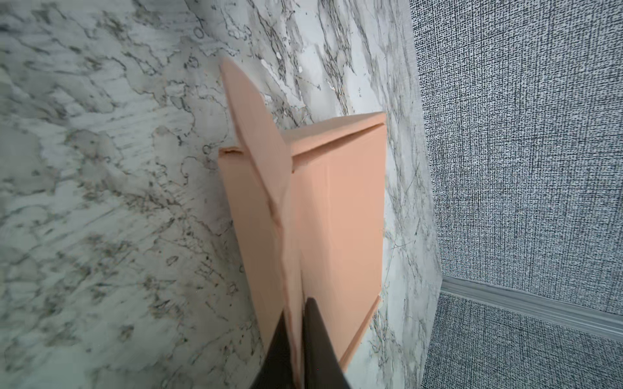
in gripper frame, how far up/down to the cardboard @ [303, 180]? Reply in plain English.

The up/down move of the end effector in its own frame that lines it up with the cardboard @ [303, 180] is 0.05 m up.

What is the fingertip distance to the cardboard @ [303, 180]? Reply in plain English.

The distance separating the cardboard from the fingertips is 0.05 m.

